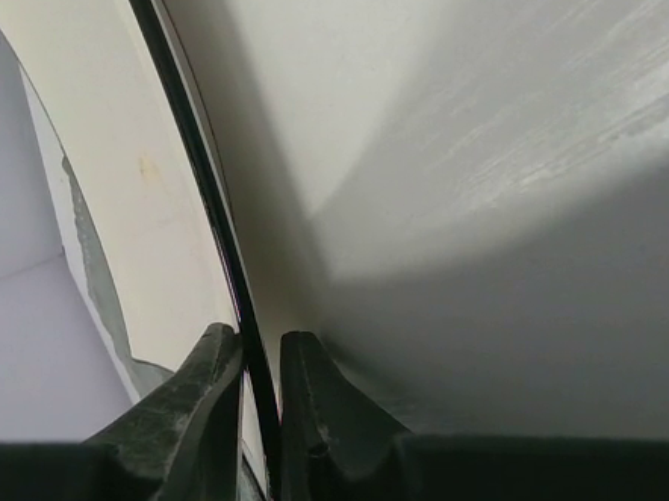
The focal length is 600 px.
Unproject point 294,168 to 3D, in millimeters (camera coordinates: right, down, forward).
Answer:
(-8, -16, 118)

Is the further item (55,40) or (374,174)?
(55,40)

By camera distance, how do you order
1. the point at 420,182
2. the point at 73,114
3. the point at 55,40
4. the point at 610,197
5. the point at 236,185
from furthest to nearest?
the point at 73,114
the point at 55,40
the point at 236,185
the point at 420,182
the point at 610,197

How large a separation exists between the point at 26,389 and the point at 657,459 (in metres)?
1.098

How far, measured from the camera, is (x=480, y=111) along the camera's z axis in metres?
0.073

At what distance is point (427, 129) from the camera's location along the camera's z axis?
8.2cm

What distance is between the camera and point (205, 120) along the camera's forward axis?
0.429ft

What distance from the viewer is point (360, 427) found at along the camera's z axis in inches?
3.25

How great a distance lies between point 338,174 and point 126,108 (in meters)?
0.101

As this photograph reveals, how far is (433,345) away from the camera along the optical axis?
10.2 cm

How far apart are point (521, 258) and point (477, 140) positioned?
0.052ft

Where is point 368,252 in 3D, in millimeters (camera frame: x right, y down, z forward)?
(6, 0, 107)

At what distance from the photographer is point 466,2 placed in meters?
0.069

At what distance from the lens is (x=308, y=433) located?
0.266ft

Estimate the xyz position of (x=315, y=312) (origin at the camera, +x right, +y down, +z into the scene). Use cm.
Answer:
(-0.5, 1.4, 13.7)

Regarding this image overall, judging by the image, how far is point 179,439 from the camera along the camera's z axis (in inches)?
2.91

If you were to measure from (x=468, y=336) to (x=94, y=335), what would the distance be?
3.409ft

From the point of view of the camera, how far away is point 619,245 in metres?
0.065

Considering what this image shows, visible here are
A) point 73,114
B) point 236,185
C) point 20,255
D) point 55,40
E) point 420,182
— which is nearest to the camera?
point 420,182

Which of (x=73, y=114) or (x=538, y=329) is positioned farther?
(x=73, y=114)

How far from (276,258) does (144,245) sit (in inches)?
4.32

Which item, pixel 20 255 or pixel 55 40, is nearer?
pixel 55 40
